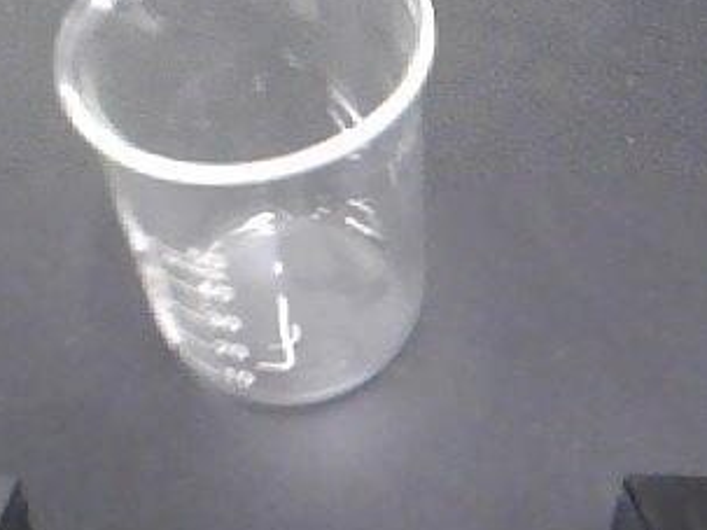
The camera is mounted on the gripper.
Can you tell me which is farther away, the surface at <701, 190> or the surface at <246, 505>? Use a full sentence.
Answer: Checking the surface at <701, 190> against the surface at <246, 505>, the farther from the camera turns out to be the surface at <701, 190>.
How far is the surface at <519, 110> from me, looking through this camera? Use a full sentence.
Answer: Looking through the camera, the surface at <519, 110> is about 8.3 in away.
How much is the distance from the surface at <194, 342> to the surface at <444, 353>? Use a full sentence.
Answer: Taking depth into account, the surface at <194, 342> and the surface at <444, 353> are 1.6 in apart.
Please tell me the depth of the surface at <444, 353> as seen from the camera. Use a full sentence.
Answer: From the lens, the surface at <444, 353> is about 7.0 in away.
Could you estimate how much farther the surface at <507, 187> is from the camera than the surface at <372, 514>? Use a full sentence.
Answer: The range offset of the surface at <507, 187> beyond the surface at <372, 514> is 1.4 in.
Any idea how far the surface at <701, 190> is from the surface at <246, 505>? Use a full sentence.
Answer: The distance separating the surface at <701, 190> and the surface at <246, 505> is roughly 3.6 in.
